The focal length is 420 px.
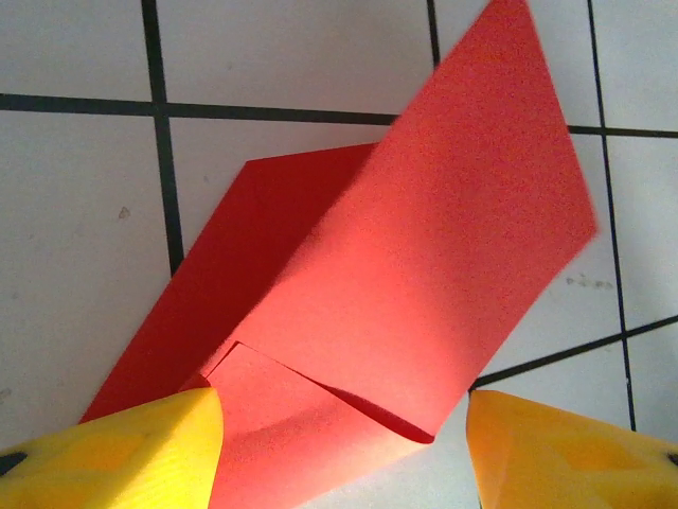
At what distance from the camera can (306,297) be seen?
116mm

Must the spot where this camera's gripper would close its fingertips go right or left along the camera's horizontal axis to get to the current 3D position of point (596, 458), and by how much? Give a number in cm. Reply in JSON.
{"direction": "right", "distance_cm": 4.3}

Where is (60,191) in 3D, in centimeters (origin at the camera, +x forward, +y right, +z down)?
(10.4, -6.9, -1.6)

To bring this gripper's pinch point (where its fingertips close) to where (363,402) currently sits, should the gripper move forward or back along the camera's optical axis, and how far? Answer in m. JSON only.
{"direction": "forward", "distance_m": 0.035}

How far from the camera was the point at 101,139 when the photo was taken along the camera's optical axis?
0.354ft

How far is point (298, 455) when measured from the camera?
4.78 inches

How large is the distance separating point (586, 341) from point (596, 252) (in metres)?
0.04

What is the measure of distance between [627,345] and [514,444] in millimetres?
174

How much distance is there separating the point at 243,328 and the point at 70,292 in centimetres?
4.4

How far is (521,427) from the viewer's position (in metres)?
0.07

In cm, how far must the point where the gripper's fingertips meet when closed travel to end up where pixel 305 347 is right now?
2.7

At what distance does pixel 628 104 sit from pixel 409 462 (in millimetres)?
206

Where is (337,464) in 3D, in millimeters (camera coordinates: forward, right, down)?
(129, 0, 64)

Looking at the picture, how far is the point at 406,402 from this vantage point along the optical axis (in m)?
0.14

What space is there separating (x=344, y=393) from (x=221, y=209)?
65 millimetres

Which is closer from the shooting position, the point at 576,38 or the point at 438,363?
the point at 438,363

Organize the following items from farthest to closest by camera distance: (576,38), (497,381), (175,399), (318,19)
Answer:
1. (576,38)
2. (497,381)
3. (318,19)
4. (175,399)

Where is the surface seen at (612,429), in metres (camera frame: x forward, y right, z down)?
(0.071, 0.047, 0.030)

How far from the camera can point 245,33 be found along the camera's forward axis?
0.412 ft

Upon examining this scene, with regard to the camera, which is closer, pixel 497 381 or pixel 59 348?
pixel 59 348

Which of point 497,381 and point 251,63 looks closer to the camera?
point 251,63

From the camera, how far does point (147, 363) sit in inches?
4.19

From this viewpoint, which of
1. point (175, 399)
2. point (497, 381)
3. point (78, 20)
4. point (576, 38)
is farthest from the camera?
point (576, 38)

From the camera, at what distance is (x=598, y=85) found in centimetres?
20.4

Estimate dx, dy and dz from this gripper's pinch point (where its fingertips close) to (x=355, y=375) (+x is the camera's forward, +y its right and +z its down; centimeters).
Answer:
(3.3, 0.4, 0.2)

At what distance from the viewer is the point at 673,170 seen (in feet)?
0.75

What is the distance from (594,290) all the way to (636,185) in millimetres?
64
